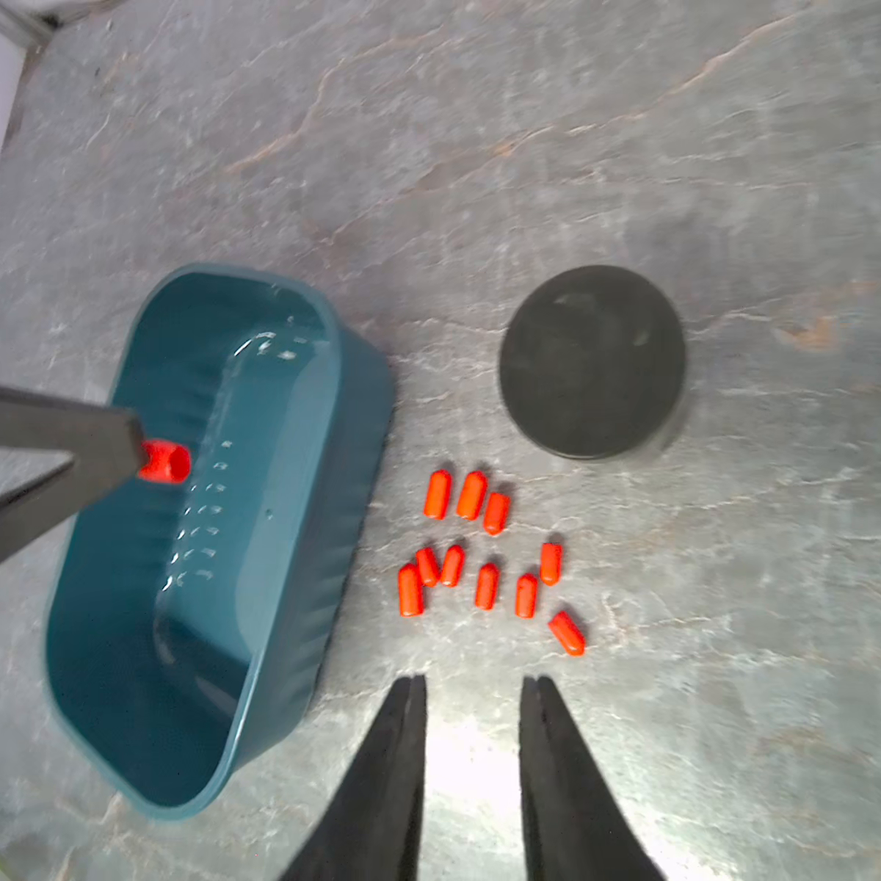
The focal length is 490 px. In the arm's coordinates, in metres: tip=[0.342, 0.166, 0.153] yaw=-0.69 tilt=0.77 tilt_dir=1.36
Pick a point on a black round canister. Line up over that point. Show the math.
Black round canister: pixel (592, 363)
Going straight down, the gripper lands at: (598, 612)
Gap right in the picture ≈ 0.012 m
Gap up in the picture ≈ 0.088 m
Picture right, in the arm's axes = (cos(yaw), sin(yaw)) = (cos(-0.69), sin(-0.69)) = (0.771, -0.637)
Picture up, in the arm's axes = (-sin(yaw), cos(yaw)) = (0.637, 0.771)
Move = gap right × picture right + gap up × picture up = 0.012 × (0.771, -0.637) + 0.088 × (0.637, 0.771) = (0.065, 0.060) m
Target = tip + move = (0.342, 0.166) + (0.065, 0.060) = (0.407, 0.226) m
Distance to move = √(0.065² + 0.060²) = 0.088 m
Lined up already (within 0.02 m)? 0.088 ≥ 0.02, so no
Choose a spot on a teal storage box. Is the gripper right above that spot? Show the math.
Teal storage box: pixel (216, 534)
Going straight down, the gripper lands at: (598, 612)
Gap right in the picture ≈ -0.244 m
Gap up in the picture ≈ 0.030 m
Picture right, in the arm's axes = (cos(yaw), sin(yaw)) = (cos(-0.69), sin(-0.69)) = (0.771, -0.637)
Picture up, in the arm's axes = (-sin(yaw), cos(yaw)) = (0.637, 0.771)
Move = gap right × picture right + gap up × picture up = -0.244 × (0.771, -0.637) + 0.030 × (0.637, 0.771) = (-0.169, 0.179) m
Target = tip + move = (0.342, 0.166) + (-0.169, 0.179) = (0.173, 0.345) m
Distance to move = √((-0.169)² + 0.179²) = 0.246 m
Lined up (within 0.02 m)? 0.246 ≥ 0.02, so no
